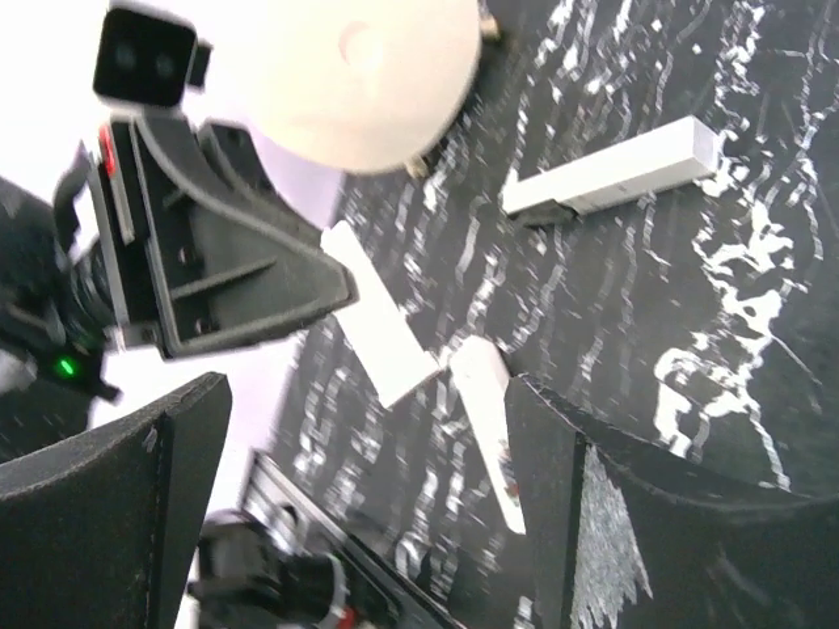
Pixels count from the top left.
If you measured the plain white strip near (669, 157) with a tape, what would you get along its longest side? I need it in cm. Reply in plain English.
Maybe 15.1 centimetres.
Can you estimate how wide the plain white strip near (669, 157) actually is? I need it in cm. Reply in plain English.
Close to 3.7 centimetres.
